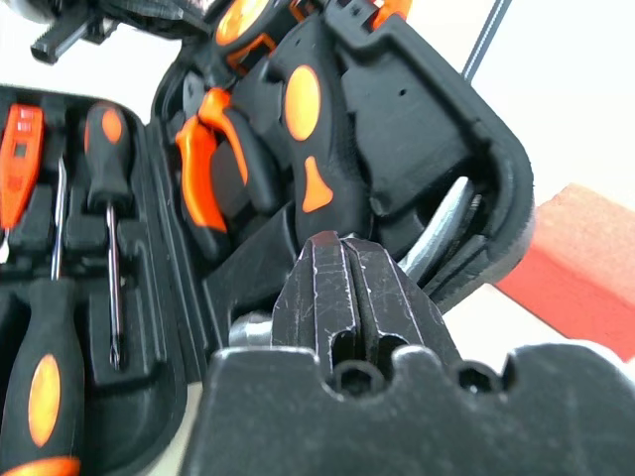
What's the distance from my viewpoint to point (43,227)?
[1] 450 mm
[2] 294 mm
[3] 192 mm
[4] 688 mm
[3]
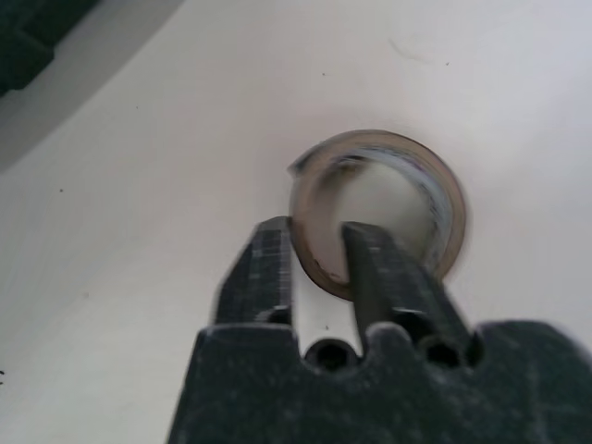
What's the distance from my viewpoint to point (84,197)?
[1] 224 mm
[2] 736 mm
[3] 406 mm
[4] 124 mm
[4]
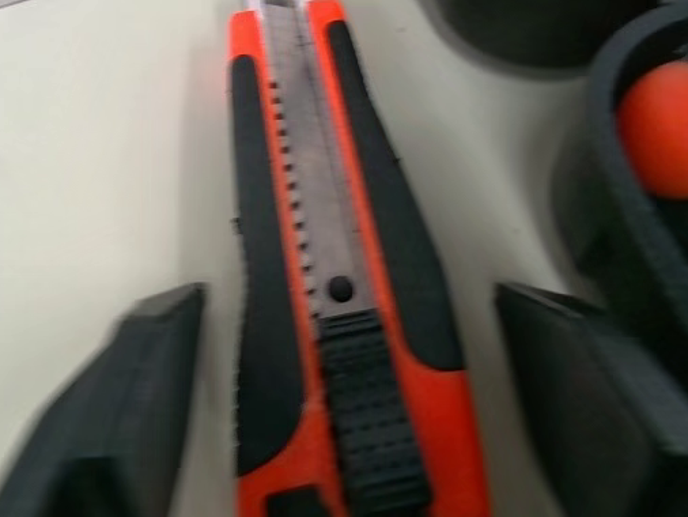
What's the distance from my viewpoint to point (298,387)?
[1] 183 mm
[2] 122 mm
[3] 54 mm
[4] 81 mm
[4]
